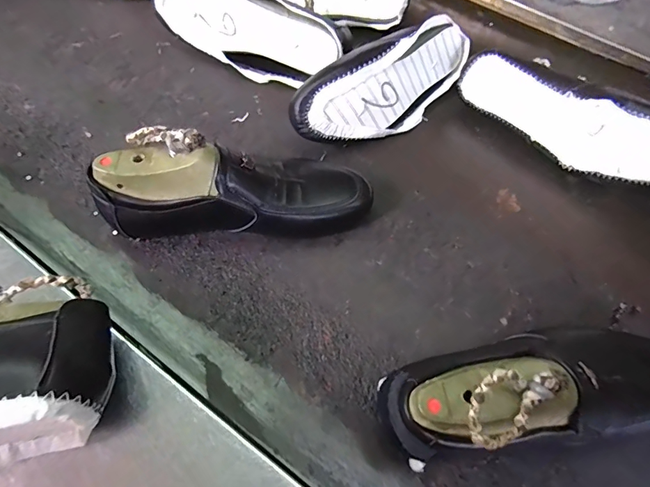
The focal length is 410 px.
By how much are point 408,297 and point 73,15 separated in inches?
24.15

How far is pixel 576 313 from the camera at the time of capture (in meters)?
0.403

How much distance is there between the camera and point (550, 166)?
1.647 feet

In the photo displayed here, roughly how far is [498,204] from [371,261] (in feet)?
0.563

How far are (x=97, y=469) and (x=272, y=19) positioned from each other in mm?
495

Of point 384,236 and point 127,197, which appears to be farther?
point 384,236

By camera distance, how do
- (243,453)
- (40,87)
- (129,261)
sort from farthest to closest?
(40,87) > (129,261) > (243,453)

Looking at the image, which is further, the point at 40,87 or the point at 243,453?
the point at 40,87

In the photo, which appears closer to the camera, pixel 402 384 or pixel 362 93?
pixel 402 384

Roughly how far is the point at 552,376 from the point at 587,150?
0.321 meters

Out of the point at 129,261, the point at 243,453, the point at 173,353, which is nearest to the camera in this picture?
the point at 243,453

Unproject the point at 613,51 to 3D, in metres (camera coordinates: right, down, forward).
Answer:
(0.415, -0.277, 0.586)

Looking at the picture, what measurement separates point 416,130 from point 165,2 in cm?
36.4

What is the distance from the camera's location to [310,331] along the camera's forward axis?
37.9 centimetres

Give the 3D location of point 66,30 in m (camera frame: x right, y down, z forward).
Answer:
(-0.360, -0.296, 0.567)

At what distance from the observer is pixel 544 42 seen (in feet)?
2.052

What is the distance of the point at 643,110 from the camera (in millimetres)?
427

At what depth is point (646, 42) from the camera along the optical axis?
0.590 meters

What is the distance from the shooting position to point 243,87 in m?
0.544

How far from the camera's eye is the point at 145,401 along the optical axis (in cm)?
29.8

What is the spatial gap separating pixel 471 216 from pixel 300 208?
7.85 inches

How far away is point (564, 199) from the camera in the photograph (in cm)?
47.9

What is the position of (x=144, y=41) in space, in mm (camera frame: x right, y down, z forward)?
(-255, -285, 574)
